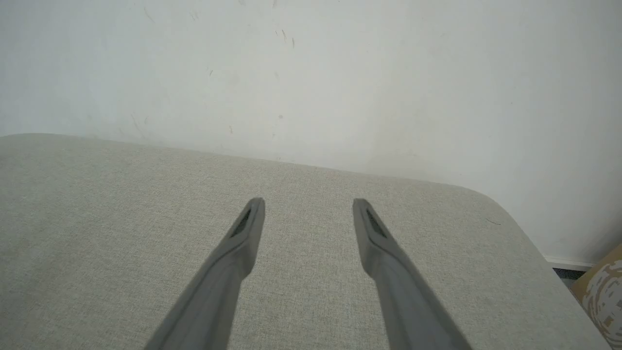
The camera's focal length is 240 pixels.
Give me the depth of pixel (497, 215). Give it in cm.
40.3 centimeters
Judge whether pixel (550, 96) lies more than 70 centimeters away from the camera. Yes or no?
no
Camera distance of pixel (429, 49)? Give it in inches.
17.4 inches
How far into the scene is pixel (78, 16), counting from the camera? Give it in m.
0.493 meters
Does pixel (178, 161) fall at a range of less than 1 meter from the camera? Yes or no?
yes
